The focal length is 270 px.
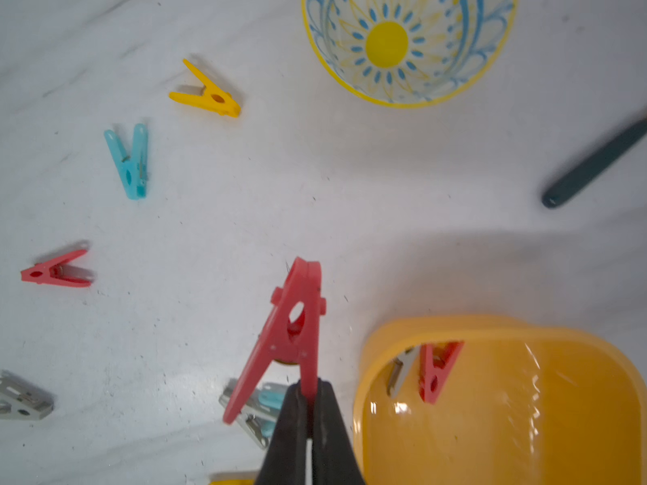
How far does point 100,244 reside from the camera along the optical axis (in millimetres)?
223

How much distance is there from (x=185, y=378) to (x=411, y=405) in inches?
7.53

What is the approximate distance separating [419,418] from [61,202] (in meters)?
0.345

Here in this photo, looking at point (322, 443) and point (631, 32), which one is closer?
point (322, 443)

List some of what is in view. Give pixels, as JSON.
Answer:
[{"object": "held clip", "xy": [289, 336]}]

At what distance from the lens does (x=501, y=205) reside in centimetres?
21.8

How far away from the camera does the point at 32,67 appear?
0.216 metres

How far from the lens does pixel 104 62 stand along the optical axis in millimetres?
215

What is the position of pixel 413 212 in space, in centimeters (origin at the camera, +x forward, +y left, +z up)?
(21.9, -7.1, 2.2)

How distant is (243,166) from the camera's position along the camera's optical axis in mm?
218

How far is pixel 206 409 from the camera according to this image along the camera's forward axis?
0.229 m

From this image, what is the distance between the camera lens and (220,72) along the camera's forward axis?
215 mm

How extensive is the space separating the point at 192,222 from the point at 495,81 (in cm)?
26.0

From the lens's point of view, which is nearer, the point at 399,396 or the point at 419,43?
the point at 419,43

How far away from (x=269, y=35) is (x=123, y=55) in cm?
12.2

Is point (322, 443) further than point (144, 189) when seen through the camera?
No

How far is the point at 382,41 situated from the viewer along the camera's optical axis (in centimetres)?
20.8

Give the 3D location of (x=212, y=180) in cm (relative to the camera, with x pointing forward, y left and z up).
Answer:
(21.9, 9.2, 4.7)
